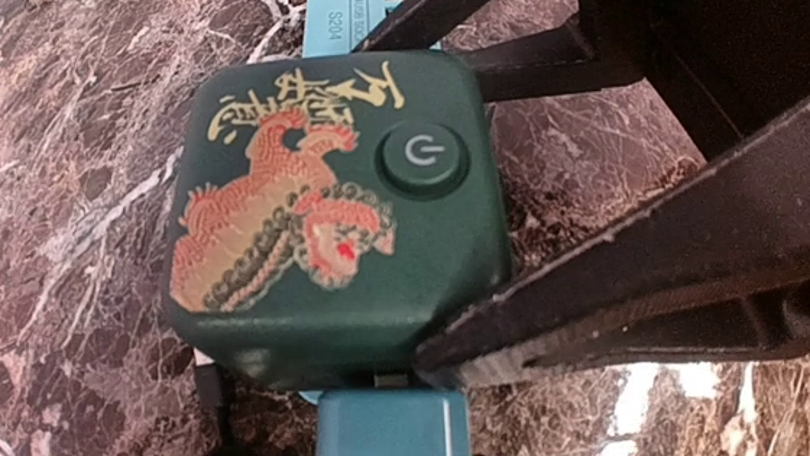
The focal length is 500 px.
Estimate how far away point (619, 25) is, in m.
0.11
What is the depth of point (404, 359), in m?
0.07
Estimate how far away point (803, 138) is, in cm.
4.0
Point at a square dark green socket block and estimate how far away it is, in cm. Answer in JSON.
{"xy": [318, 262], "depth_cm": 7.2}
